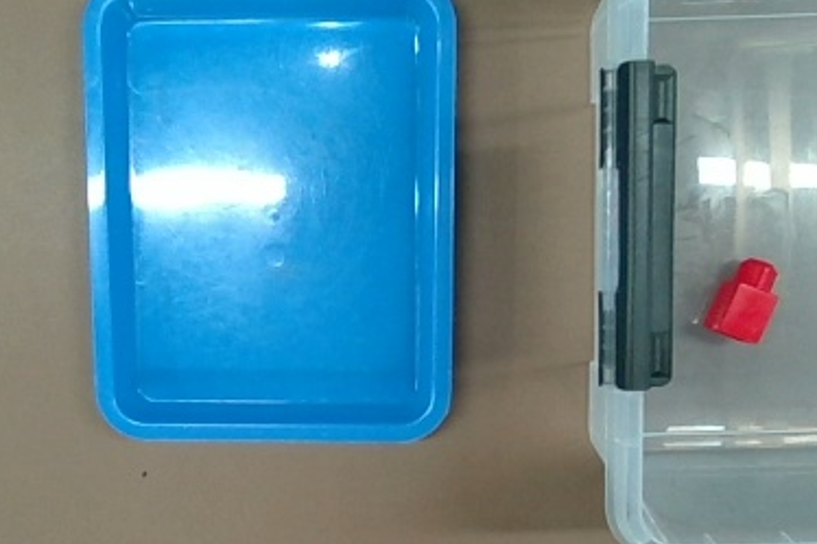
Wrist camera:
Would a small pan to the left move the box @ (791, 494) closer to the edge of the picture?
yes
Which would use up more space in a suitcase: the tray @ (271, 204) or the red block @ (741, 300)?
the tray
